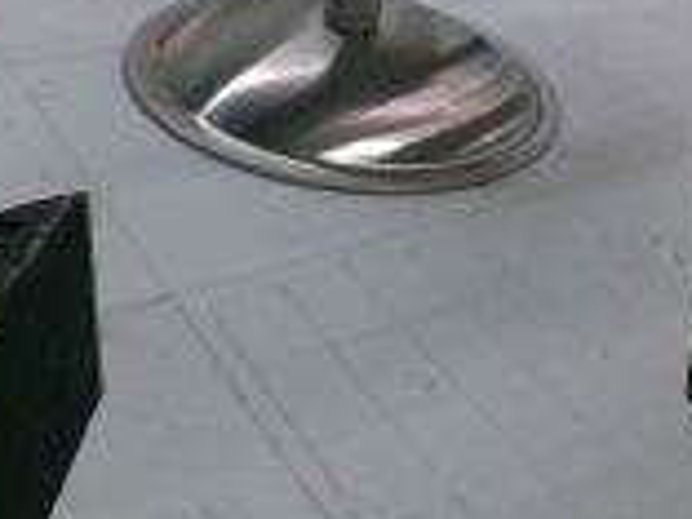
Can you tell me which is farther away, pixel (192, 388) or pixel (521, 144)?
pixel (521, 144)
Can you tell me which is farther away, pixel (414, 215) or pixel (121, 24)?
pixel (121, 24)
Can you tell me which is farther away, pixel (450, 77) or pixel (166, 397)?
pixel (450, 77)
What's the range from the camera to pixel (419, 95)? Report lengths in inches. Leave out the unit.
12.3
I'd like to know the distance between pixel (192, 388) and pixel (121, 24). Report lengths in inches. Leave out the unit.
7.3
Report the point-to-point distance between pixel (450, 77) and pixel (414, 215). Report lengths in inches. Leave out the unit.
2.9
